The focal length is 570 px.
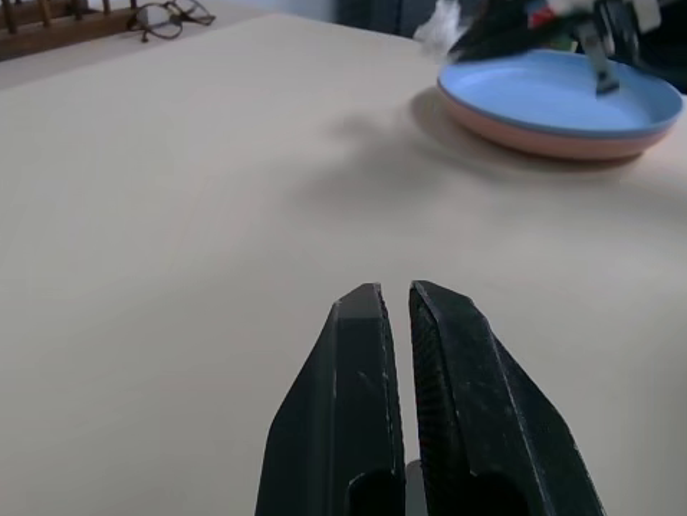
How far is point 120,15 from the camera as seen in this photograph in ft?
2.088

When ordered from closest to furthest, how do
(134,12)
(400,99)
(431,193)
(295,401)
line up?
(295,401) → (431,193) → (400,99) → (134,12)

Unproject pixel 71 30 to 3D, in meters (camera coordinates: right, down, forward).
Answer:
(-0.292, -0.244, 0.602)

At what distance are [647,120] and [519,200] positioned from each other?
0.169m

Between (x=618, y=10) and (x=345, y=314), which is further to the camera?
(x=618, y=10)

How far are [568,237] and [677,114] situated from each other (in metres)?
0.157

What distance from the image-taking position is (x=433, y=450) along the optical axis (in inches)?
2.88

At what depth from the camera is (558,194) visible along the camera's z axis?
0.370 meters

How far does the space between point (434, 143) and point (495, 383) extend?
37.2 centimetres

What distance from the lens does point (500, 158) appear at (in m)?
0.408

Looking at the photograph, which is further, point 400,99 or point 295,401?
point 400,99

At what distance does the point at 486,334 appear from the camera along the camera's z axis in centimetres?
7.5

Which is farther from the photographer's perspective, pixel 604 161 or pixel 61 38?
pixel 61 38

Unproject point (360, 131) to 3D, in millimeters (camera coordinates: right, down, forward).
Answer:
(13, -97, 432)

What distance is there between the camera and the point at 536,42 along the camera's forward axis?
31.3 cm

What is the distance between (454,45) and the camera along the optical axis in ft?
1.165

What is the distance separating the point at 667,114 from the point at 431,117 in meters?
0.178

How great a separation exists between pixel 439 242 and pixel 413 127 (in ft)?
0.514

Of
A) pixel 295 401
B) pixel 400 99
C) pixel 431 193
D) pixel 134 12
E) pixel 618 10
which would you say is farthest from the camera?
pixel 134 12

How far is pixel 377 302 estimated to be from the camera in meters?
0.086

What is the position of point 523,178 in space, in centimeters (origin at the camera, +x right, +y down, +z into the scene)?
(12.2, -5.4, 38.4)

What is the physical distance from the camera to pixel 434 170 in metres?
0.388

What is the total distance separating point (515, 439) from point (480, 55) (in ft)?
1.044
